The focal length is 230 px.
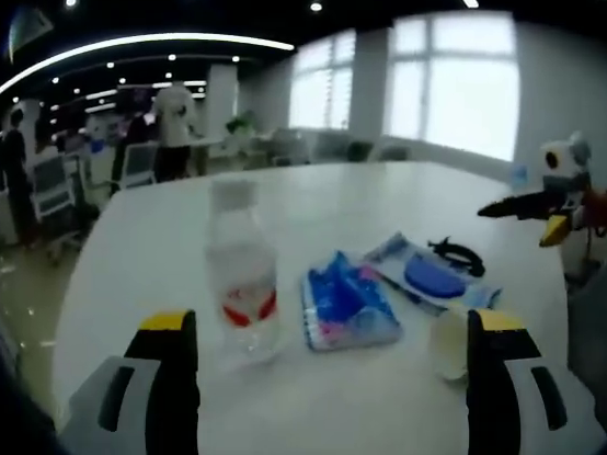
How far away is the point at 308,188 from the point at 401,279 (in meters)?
0.527

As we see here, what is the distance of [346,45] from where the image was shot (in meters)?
2.758

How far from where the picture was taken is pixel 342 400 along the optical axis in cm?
16.1

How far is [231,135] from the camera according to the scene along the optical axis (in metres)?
3.025

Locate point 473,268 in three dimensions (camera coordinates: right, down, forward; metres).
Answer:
(0.296, 0.077, 0.326)

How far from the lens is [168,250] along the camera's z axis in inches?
14.82

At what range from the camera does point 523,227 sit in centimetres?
51.0

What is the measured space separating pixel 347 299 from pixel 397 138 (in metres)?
2.811

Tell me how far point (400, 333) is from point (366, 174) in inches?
36.30

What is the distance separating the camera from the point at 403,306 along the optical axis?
0.890ft

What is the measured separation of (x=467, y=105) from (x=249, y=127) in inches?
112.34

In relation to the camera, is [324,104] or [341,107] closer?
[341,107]

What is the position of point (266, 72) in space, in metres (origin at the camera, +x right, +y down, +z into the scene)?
(-1.005, -3.722, 4.735)

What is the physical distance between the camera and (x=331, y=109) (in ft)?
11.080

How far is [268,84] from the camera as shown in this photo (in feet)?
15.478

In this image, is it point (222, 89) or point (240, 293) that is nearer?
point (240, 293)

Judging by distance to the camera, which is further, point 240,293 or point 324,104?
point 324,104

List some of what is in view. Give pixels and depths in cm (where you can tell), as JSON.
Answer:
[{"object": "white paper cup", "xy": [449, 342], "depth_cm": 16.6}, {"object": "black cable", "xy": [458, 253]}, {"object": "white table", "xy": [332, 193], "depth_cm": 72.7}, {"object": "clear pouch", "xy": [430, 275]}, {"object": "clear water bottle", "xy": [242, 281]}, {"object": "blue packet", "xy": [348, 303], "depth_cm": 24.6}]
